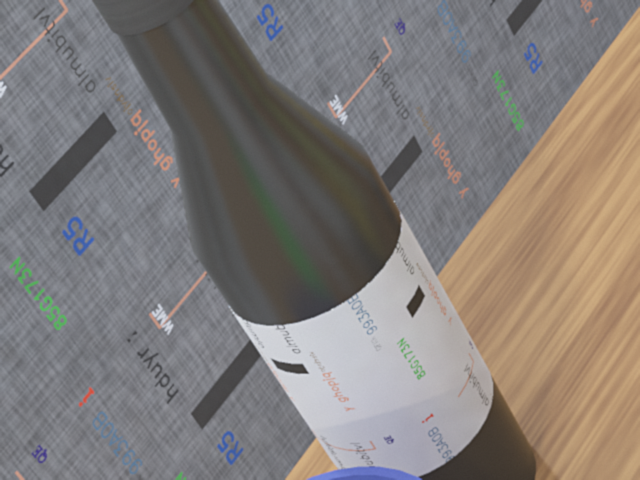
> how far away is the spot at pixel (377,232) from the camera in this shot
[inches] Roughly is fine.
The spot at pixel (377,232) sits about 19 inches away.
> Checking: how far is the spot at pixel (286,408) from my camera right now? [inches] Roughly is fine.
Looks like 39 inches.
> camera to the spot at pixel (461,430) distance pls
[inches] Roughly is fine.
21 inches or so.
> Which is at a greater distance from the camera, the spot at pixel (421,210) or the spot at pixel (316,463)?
The spot at pixel (421,210) is more distant.
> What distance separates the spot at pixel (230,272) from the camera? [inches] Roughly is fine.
The camera is 19 inches from the spot at pixel (230,272).
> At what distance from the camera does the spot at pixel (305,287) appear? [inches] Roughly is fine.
The camera is 19 inches from the spot at pixel (305,287).
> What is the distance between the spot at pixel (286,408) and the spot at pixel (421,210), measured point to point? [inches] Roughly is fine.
About 6 inches.
